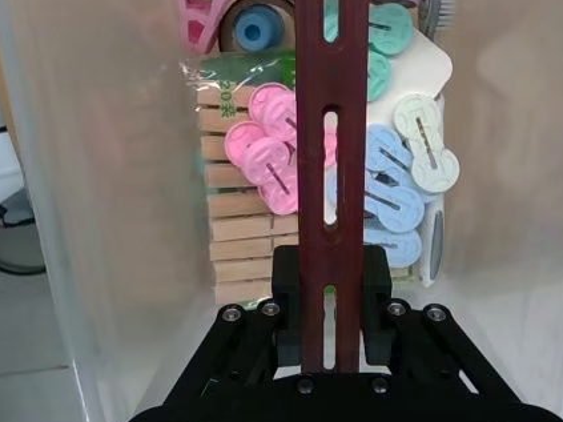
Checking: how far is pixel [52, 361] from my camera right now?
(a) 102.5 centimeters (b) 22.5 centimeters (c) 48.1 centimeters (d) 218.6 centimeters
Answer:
a
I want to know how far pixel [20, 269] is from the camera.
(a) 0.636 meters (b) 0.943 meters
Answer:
b
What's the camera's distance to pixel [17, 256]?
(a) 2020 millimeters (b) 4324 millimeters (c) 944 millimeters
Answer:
c
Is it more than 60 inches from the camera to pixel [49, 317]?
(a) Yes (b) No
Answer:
b
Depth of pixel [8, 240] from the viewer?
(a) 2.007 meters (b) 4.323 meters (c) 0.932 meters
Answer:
c
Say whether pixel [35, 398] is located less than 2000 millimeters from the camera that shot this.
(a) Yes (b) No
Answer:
a
